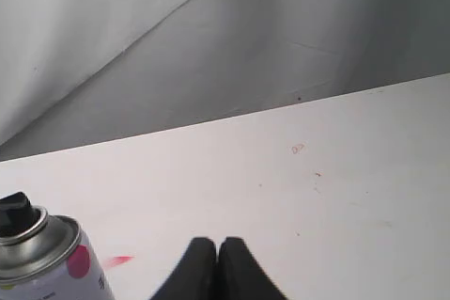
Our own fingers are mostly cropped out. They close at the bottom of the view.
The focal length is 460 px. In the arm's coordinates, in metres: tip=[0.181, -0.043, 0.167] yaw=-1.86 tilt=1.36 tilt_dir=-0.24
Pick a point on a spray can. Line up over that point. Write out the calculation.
Spray can: at (53, 293)
Going straight down, the gripper lands: below the picture
Gap right in the picture: about -0.106 m
Gap up in the picture: about 0.094 m
Picture right, in the arm's axes = (cos(yaw), sin(yaw)) = (cos(-1.86), sin(-1.86)) = (-0.285, -0.958)
Picture up, in the arm's axes = (-sin(yaw), cos(yaw)) = (0.958, -0.285)
Move = gap right * picture right + gap up * picture up = -0.106 * (-0.285, -0.958) + 0.094 * (0.958, -0.285) = (0.120, 0.075) m
New position = tip + move = (0.181, -0.043) + (0.120, 0.075) = (0.301, 0.032) m
Length of the move = sqrt(0.120^2 + 0.075^2) = 0.142 m
Lined up to begin with (within 0.02 m)? 0.142 >= 0.02, so no
